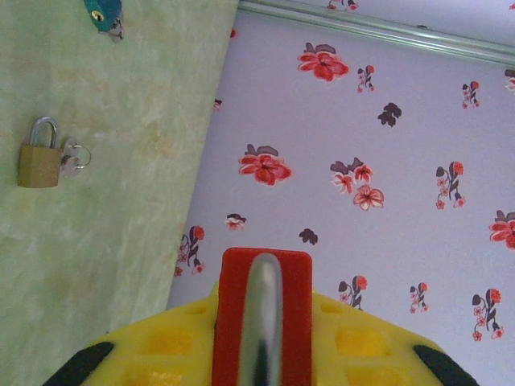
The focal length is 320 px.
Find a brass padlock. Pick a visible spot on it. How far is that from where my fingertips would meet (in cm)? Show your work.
Where the fingertips would meet: at (261, 291), depth ~ 9.5 cm
Brass padlock: at (40, 162), depth ~ 18.2 cm
Ahead = object depth - fingertip depth = 18.2 - 9.5 = 8.7 cm
Right of the fingertips ~ -12.7 cm
Down from the fingertips ~ -4.7 cm
Straight-line distance = sqrt(ahead**2 + right**2 + down**2) = sqrt(8.7**2 + (-12.7)**2 + (-4.7)**2) = 16.1 cm
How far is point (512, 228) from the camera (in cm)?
70.8
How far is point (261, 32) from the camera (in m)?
0.731
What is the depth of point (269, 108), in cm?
72.0
